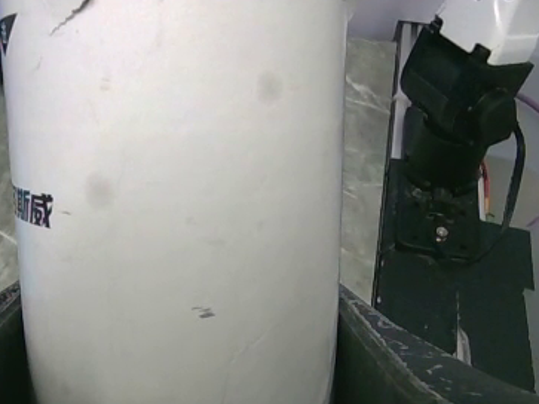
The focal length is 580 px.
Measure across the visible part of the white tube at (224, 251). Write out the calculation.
True size ≈ 5.6 cm
Edge pixels: (18, 251), (339, 251)
Apparent size = 339 − 18 = 321 px
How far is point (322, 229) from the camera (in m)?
0.10
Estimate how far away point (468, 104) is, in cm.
43.9
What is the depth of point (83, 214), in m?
0.09
